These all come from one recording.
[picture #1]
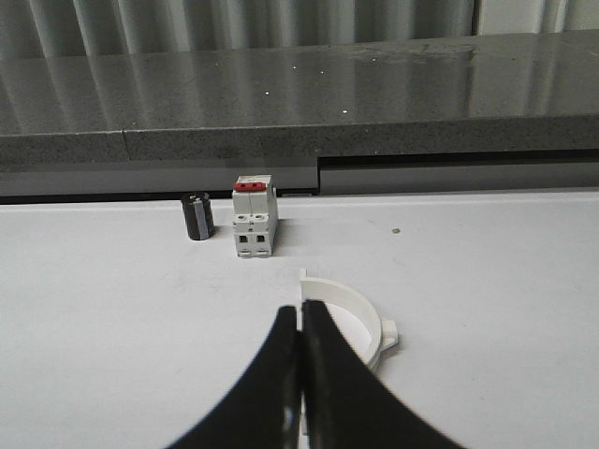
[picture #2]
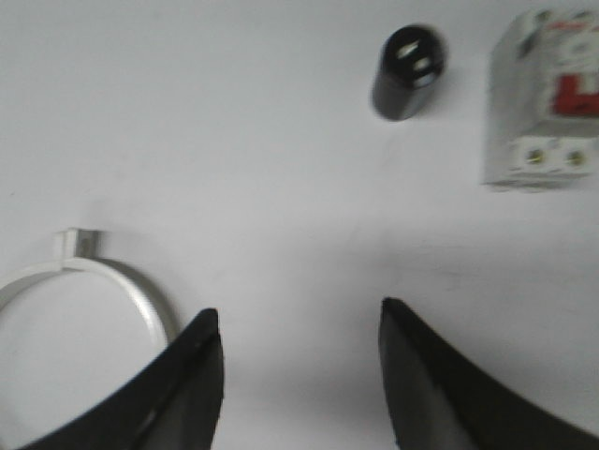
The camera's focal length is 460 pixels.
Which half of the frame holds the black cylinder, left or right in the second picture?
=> Right.
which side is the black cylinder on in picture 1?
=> Left.
